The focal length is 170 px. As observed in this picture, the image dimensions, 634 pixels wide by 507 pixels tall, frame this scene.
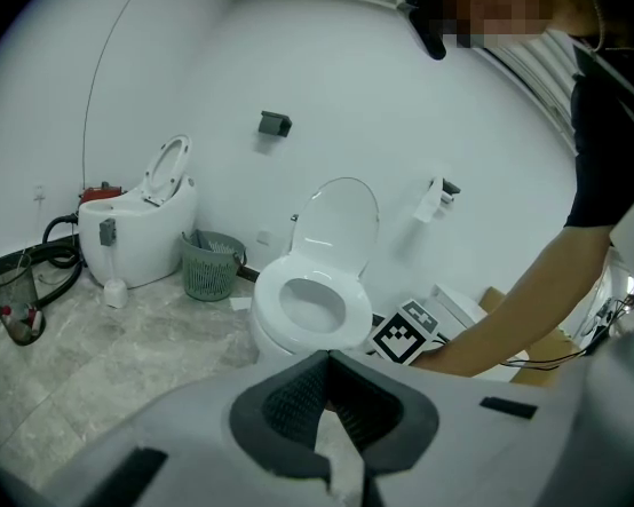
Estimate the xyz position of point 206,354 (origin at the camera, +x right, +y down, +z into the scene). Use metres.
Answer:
(-0.457, 0.402, 0.572)

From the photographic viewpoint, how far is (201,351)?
0.57 meters

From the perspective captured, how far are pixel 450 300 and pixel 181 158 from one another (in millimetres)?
1652

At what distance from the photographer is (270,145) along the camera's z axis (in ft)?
3.35

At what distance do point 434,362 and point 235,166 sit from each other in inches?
53.92

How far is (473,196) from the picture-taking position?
3.056 feet

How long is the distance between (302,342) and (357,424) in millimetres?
228

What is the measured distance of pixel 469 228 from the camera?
98.5 cm

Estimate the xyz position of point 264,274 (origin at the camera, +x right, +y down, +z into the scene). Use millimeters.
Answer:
(-147, 57, 473)

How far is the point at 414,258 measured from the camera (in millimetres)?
1085

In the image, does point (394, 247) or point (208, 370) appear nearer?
point (208, 370)

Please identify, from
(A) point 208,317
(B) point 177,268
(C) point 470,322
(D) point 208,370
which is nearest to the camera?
(D) point 208,370

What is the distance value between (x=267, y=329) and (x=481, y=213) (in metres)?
1.51

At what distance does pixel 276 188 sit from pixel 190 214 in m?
0.54

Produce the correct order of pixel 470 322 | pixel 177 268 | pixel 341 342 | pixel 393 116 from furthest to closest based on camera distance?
pixel 177 268 → pixel 393 116 → pixel 470 322 → pixel 341 342

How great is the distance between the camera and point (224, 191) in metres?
1.12

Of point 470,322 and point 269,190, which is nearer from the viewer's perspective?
point 470,322

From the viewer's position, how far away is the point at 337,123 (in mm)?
944

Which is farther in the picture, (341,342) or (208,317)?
(208,317)

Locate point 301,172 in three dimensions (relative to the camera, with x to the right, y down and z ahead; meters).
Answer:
(-0.100, -0.515, 1.043)

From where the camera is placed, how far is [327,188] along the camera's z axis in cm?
74.4

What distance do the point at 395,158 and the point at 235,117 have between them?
111.6 centimetres

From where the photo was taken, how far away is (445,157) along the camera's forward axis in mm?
903
